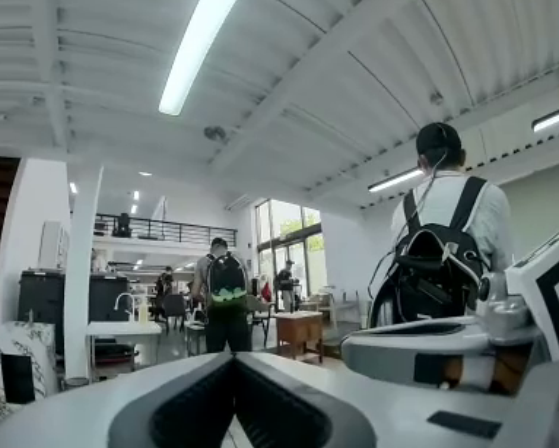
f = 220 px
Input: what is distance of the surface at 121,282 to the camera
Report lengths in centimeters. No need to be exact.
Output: 196 centimeters or so.
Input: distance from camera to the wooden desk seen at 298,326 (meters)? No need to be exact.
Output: Estimated at 2.84 meters.
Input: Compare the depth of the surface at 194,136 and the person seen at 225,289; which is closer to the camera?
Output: The person seen at 225,289 is the nearer one.
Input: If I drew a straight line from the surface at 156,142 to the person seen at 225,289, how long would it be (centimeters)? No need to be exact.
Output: I'd say 191 centimeters.
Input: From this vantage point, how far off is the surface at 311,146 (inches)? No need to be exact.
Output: 112 inches.
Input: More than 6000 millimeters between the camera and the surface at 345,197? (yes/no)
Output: No
